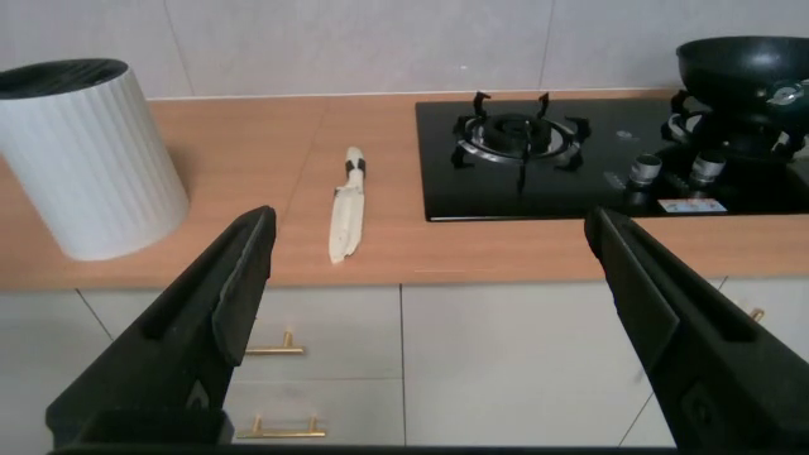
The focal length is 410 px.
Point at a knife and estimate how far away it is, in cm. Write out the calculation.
Pixel: (346, 218)
Edge pixels: (332, 204), (364, 207)
Size in pixels = √((364 - 332)² + (207 - 204)²) = 32 px
True size ≈ 4.5 cm
Distance from the camera = focal length × true size / size in pixels = 410 × 4.5 / 32 = 57.7 cm
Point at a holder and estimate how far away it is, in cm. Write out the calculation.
Pixel: (92, 159)
Edge pixels: (45, 62), (127, 253)
Size in pixels = √((127 - 45)² + (253 - 62)²) = 208 px
True size ≈ 23.6 cm
Distance from the camera = focal length × true size / size in pixels = 410 × 23.6 / 208 = 46.5 cm
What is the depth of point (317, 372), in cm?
63.0
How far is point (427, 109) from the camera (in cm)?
83.7
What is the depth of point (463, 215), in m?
0.552
